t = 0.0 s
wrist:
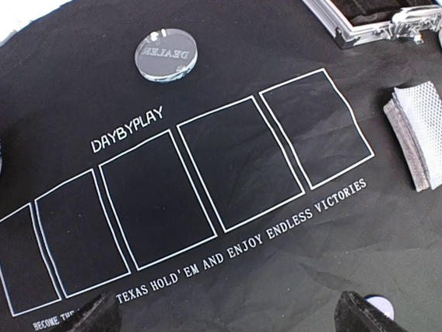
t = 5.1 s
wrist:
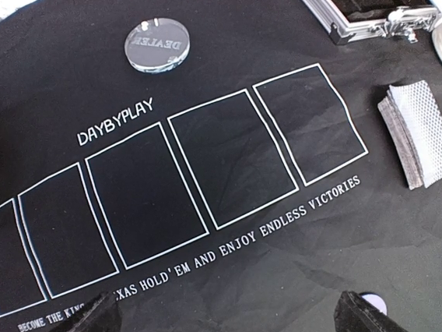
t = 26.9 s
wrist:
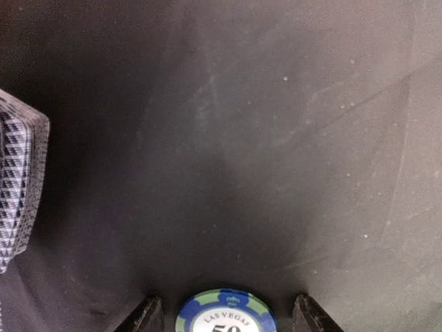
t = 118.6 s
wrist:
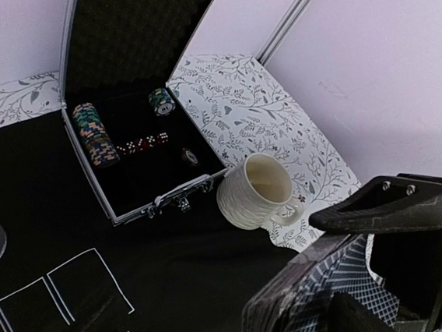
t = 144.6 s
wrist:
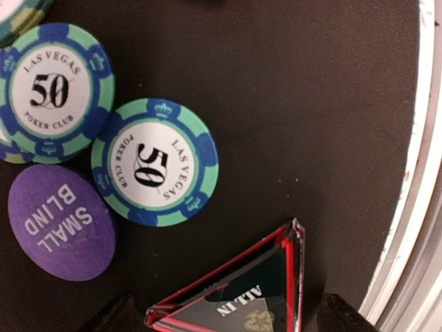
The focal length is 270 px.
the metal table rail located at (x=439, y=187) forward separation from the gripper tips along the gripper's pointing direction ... 3.3 cm
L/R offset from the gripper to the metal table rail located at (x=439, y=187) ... 11.1 cm to the right
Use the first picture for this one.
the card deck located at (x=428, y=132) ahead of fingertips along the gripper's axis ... 13.3 cm
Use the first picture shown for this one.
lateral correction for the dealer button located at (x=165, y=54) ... left
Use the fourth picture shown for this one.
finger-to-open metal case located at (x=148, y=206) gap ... 26.0 cm
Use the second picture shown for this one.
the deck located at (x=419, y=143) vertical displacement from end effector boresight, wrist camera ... 3.1 cm up
